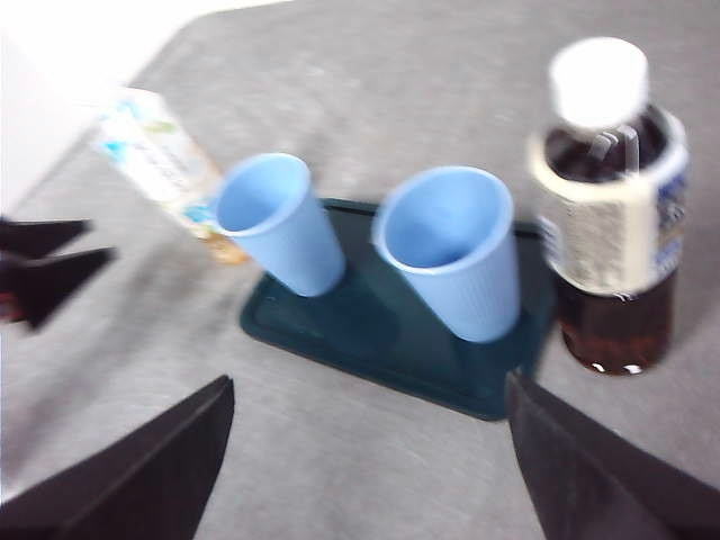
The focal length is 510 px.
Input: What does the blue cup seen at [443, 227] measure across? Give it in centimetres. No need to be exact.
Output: 8 cm.
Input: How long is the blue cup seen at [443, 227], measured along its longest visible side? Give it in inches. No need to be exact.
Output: 4 in.
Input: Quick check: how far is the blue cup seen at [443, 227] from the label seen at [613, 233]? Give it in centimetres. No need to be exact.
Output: 15 cm.
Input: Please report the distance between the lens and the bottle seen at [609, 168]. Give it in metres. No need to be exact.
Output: 0.20 m.
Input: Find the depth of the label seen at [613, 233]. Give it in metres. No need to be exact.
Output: 0.22 m.
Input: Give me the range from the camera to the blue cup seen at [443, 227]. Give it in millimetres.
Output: 357 mm.
